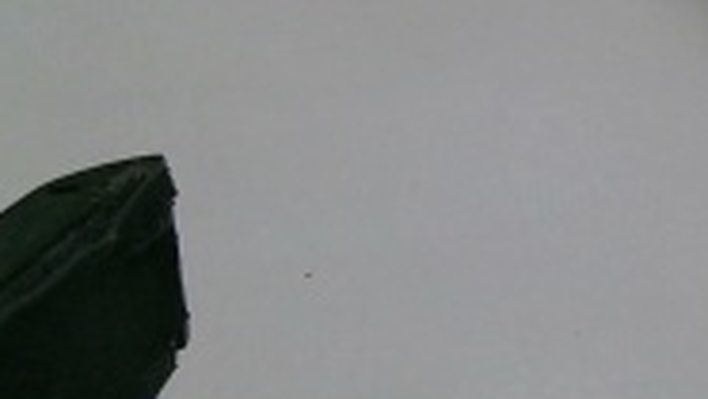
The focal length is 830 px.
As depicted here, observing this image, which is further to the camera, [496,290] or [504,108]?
[504,108]

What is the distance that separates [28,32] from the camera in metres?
0.30

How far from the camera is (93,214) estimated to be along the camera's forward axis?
80mm

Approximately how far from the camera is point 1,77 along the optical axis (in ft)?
0.92

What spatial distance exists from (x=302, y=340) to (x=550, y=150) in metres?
0.12

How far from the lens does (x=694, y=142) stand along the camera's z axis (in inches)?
11.69

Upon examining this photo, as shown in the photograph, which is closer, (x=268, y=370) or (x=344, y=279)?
(x=268, y=370)

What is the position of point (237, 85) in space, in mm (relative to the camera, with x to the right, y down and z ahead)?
(-38, -39, 293)

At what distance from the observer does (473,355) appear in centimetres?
21.1

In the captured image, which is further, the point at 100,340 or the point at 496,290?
the point at 496,290

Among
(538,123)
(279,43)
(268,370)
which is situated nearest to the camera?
(268,370)

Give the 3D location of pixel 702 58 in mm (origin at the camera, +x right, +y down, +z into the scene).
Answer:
(157, -64, 350)

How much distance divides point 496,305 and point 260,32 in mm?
151

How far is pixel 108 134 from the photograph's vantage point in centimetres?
26.5

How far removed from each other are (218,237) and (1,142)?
71mm

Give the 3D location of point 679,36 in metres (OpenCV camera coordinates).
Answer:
(0.152, -0.077, 0.365)

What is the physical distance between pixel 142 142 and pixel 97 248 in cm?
19.0

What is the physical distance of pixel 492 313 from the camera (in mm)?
223

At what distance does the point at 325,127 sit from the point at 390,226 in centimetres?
5.1

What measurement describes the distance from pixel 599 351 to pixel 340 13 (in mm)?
185

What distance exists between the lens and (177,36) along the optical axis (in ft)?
1.02

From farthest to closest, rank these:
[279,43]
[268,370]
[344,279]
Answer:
[279,43]
[344,279]
[268,370]

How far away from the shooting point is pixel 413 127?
0.937 ft
